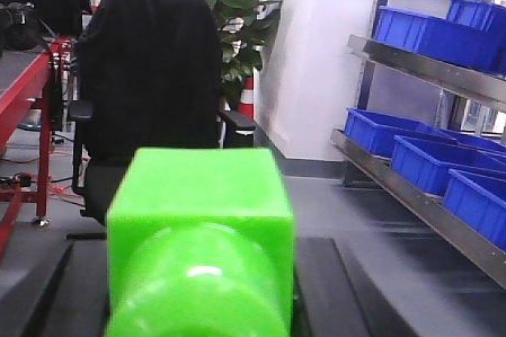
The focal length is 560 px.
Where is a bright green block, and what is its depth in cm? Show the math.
Location: (201, 218)
Opposite edges: (111, 278), (292, 282)
Size in the image = sqrt((292 - 111)**2 + (282 - 278)**2) = 181 px
True size ~ 2.9 cm
Depth = focal length * true size / size in the image = 560 * 2.9 / 181 = 9.0 cm
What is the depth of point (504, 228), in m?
1.833
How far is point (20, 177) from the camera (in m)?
2.546
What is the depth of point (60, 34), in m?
2.565
